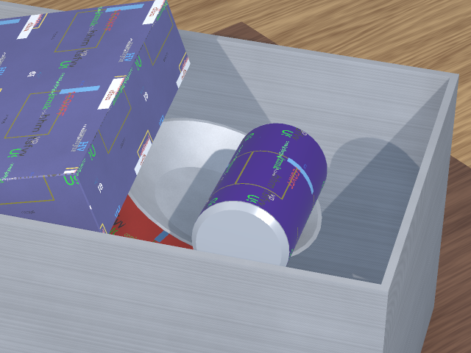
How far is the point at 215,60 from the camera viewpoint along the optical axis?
1.350m

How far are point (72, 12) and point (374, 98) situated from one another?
0.232 metres

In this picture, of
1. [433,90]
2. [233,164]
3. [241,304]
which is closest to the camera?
[241,304]

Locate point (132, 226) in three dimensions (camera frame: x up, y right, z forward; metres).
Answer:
(-0.037, -0.075, 1.309)

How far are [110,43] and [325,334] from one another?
0.277 metres

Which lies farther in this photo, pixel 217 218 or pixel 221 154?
pixel 221 154

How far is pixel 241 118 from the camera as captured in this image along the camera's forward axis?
1.374 meters

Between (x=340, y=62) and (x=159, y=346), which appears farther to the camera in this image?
(x=340, y=62)

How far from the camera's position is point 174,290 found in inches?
45.19

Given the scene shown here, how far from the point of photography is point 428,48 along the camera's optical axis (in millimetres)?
3315

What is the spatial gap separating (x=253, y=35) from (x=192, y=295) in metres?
0.660

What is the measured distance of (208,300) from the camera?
1.145 meters

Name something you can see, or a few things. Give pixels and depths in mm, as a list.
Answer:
- can (263, 196): 1171 mm

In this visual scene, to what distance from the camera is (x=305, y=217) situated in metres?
1.209

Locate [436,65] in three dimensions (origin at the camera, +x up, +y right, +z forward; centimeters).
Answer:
(20.2, 36.4, 326.7)

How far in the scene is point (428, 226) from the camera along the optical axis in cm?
127.9

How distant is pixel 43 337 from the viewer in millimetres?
1203

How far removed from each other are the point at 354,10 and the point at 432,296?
2.058 m
